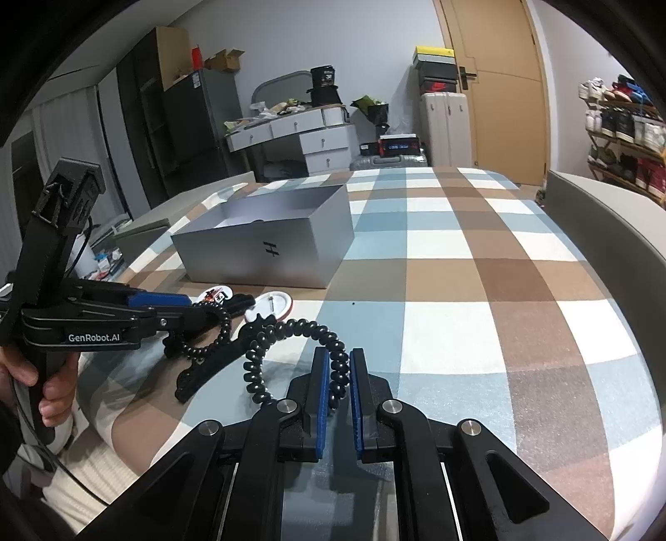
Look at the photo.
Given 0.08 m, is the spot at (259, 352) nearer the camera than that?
no

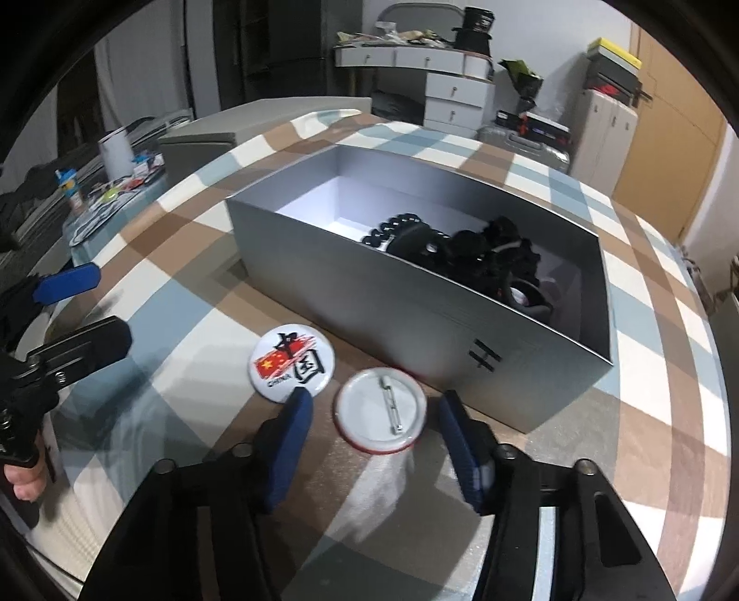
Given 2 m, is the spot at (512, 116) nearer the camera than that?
yes

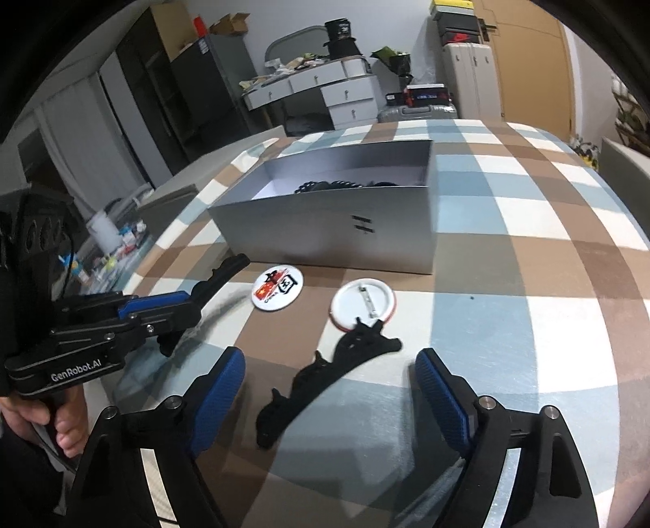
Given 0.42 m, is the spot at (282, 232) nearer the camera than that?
yes

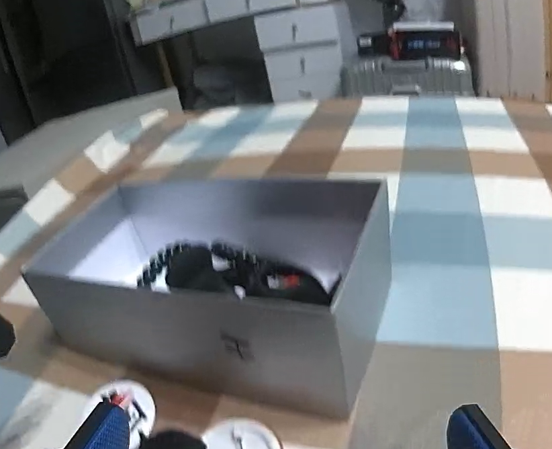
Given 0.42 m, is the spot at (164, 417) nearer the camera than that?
yes

